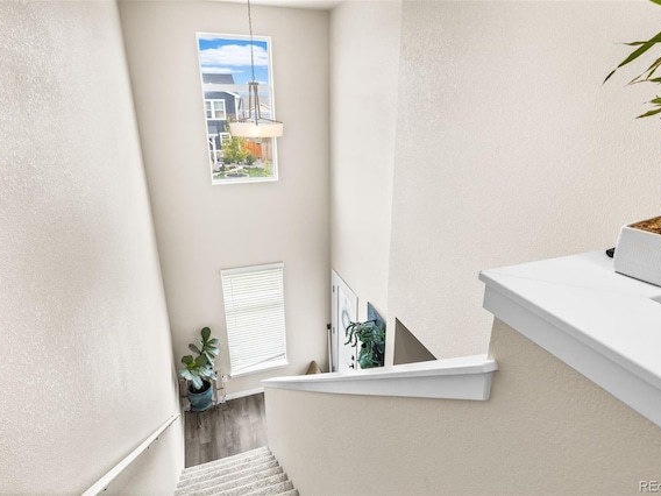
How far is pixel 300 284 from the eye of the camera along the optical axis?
6.46 metres

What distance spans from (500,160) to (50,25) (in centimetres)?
229

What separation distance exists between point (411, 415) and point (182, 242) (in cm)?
502

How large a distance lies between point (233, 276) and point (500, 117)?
481cm

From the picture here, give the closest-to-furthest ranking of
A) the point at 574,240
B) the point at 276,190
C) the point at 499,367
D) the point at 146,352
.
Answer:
the point at 499,367 → the point at 574,240 → the point at 146,352 → the point at 276,190

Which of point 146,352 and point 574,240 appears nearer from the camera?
point 574,240

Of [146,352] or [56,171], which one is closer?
[56,171]

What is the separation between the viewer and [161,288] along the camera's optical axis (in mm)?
5273

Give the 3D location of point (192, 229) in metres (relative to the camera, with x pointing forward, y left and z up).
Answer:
(5.62, 1.89, 0.25)

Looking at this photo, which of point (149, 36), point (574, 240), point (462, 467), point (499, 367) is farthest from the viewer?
point (149, 36)

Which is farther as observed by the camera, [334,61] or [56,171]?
[334,61]

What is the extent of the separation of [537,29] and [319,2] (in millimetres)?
3749

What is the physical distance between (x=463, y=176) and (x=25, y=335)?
2.16 meters

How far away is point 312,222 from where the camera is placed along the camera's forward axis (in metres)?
6.12

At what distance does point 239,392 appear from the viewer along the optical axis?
675 cm

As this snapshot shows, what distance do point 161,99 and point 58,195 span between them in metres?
3.56

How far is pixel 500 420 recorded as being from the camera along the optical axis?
0.84m

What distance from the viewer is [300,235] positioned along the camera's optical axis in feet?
20.1

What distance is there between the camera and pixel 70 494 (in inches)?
63.7

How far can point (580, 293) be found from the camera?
2.42 ft

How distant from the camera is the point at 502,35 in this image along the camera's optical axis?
197cm

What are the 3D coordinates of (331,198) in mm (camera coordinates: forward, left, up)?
(5998, -12, 732)

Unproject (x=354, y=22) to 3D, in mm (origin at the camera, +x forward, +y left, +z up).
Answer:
(4482, -266, 2492)
